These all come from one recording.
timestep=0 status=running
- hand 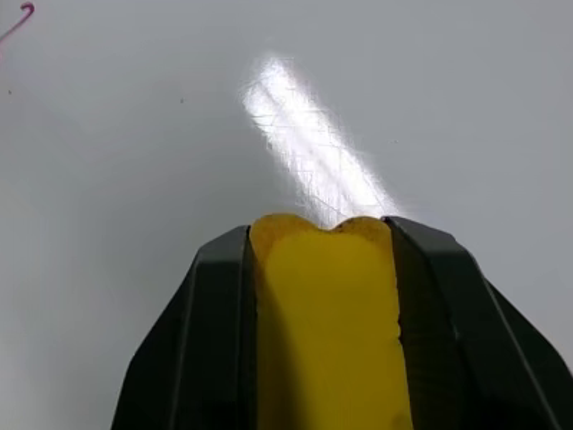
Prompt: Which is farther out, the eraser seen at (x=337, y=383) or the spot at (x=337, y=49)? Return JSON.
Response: {"value": "spot at (x=337, y=49)"}

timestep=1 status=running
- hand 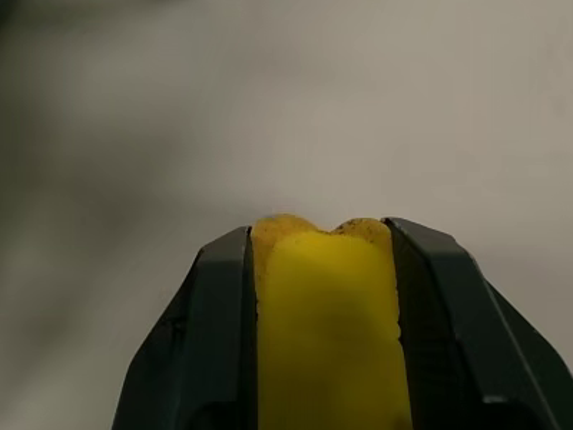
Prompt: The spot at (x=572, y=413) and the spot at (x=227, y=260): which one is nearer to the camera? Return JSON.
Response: {"value": "spot at (x=572, y=413)"}

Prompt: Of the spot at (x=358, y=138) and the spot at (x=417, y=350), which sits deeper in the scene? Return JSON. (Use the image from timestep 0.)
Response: {"value": "spot at (x=358, y=138)"}

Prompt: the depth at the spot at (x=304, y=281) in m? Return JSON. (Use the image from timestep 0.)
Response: {"value_m": 0.092}

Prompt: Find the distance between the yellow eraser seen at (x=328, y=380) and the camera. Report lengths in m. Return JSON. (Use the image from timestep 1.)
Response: {"value_m": 0.086}

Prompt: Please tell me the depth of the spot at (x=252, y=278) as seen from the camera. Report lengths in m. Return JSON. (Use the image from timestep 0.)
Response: {"value_m": 0.090}

